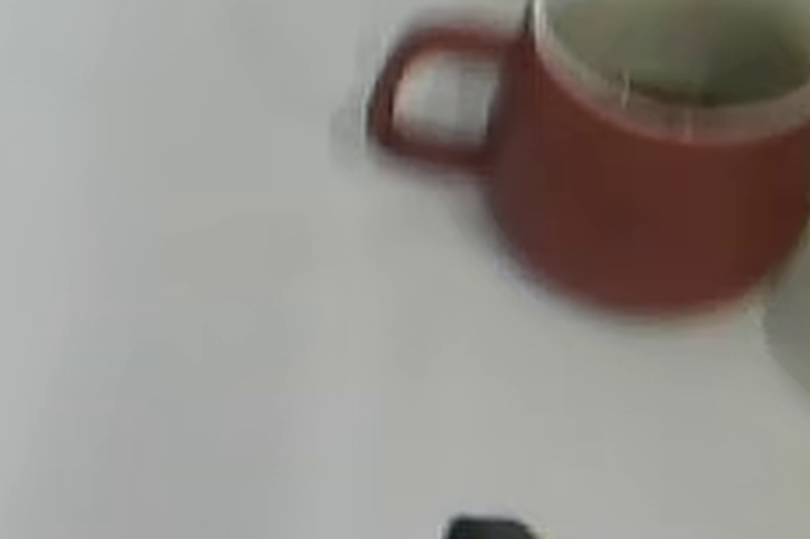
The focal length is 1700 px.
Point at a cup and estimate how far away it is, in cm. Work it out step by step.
Pixel: (651, 158)
Edge pixels: (532, 4), (806, 229)
Size in pixels = √((806 − 532)² + (229 − 4)²) = 355 px
Real size ≈ 9.2 cm
Depth = focal length × real size / size in pixels = 1700 × 9.2 / 355 = 44.1 cm
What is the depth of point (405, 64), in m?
0.473
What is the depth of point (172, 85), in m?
0.536
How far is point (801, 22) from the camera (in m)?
0.445
